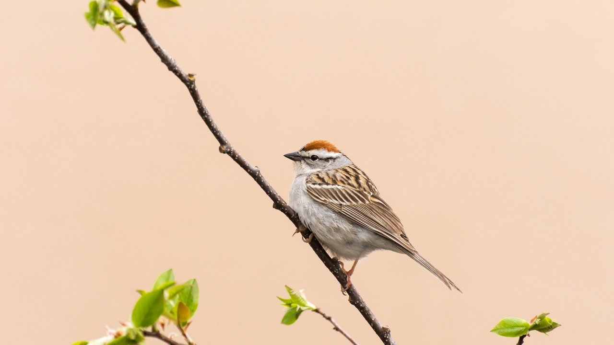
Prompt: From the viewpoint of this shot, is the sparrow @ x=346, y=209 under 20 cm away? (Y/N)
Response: N

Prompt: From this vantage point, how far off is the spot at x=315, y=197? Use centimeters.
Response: around 51.2 cm

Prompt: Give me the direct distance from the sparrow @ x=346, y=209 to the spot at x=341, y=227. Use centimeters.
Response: around 1.6 cm

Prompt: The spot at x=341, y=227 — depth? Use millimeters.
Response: around 497 mm

